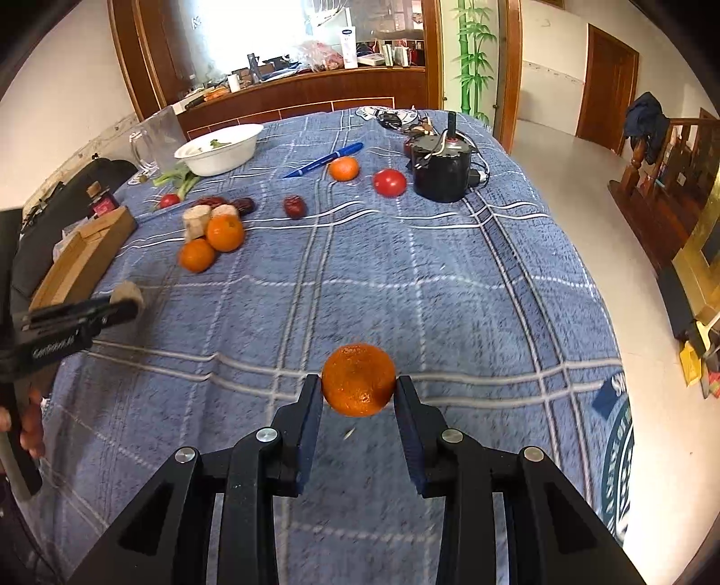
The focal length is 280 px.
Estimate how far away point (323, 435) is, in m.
0.135
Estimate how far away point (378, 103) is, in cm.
71.0
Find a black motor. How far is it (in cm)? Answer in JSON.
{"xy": [442, 173], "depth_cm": 21.9}
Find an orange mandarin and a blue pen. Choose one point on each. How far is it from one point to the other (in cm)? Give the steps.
Orange mandarin: pixel (359, 379), depth ≈ 10.9 cm
Blue pen: pixel (346, 150), depth ≈ 33.2 cm
Gap in the image plane ≈ 24.6 cm
Depth gap = 33.2 − 10.9 = 22.3 cm
Total distance = √(gap in the image plane² + depth gap²) = √(24.6² + 22.3²) = 33.2 cm
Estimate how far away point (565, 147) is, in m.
2.196
